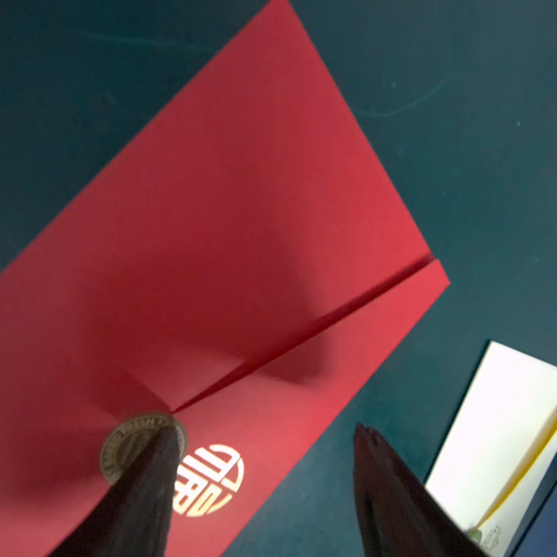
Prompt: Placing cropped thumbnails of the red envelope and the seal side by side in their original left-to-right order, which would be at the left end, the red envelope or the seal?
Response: the seal

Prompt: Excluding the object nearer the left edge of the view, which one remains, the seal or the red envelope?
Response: the red envelope

